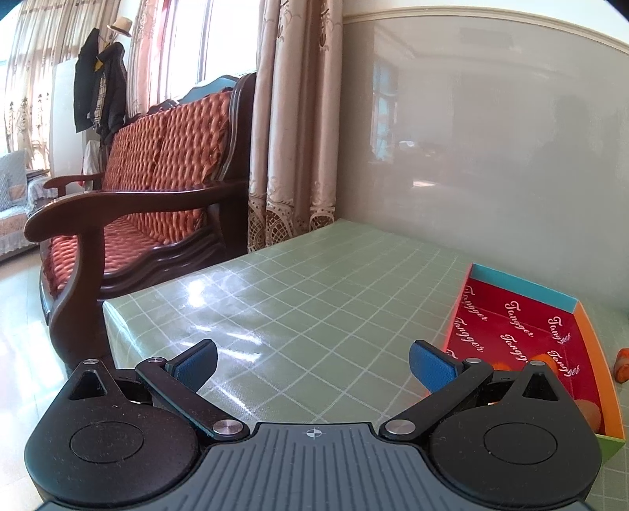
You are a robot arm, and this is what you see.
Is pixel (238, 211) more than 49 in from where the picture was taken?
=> No.
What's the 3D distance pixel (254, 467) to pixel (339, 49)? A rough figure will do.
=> Roughly 29 in.
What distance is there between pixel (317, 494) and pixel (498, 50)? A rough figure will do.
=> Roughly 27 in.
